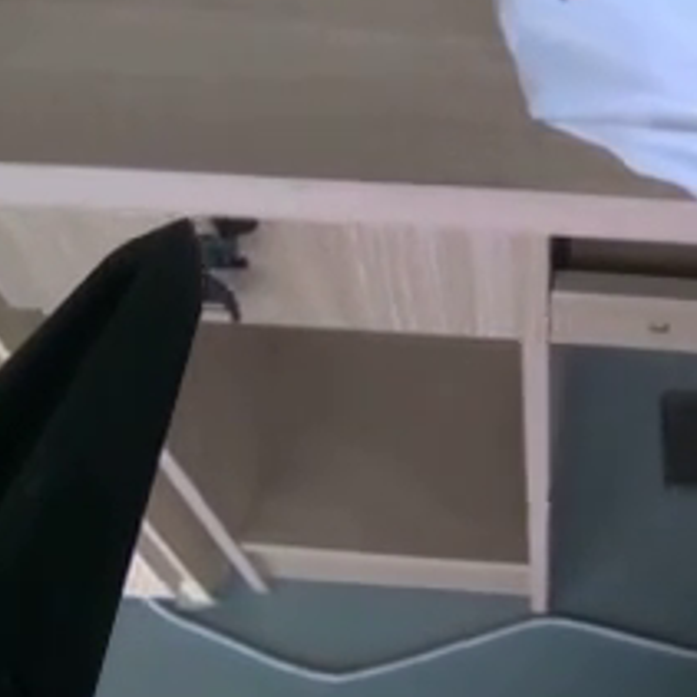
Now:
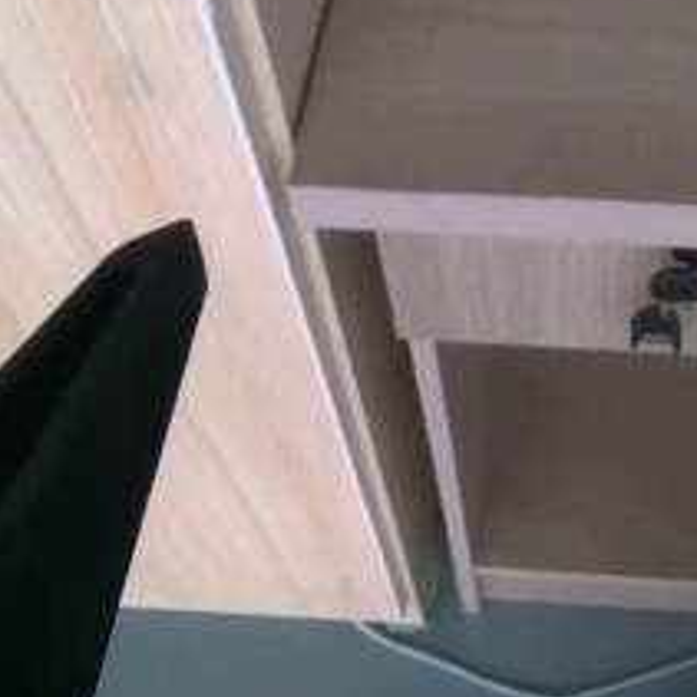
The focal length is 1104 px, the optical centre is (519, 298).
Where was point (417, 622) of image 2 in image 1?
[204, 600]
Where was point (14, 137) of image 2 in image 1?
out of view
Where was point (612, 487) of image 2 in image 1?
[387, 467]
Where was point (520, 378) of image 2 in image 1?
[309, 359]
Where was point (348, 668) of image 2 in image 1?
[147, 646]
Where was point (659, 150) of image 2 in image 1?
[162, 118]
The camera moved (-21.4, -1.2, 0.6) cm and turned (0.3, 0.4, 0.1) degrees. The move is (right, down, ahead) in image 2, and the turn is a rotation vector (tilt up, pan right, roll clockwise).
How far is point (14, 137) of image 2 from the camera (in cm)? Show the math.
Same point in image 1: out of view, so can't triangulate
Depth by eye ~ 44.9 cm
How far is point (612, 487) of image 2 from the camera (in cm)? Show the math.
Same point in image 1: (387, 467)
Lens distortion: small
Corrected for the turn = (387, 467) rotated by (-0.3, -0.4, -0.1) degrees = (379, 473)
Parallax in x = 379 - 612 = -233 px
Pixels from centre = 379 - 519 = -140 px
Depth = (focal length * move right - pixels from centre * move ahead) / parallax = (1104 * (-21.4) - (-140) * 0.6) / (-233) = (-23625.6 - (-84)) / (-233) = -23541.6 / (-233) = 101.0 cm
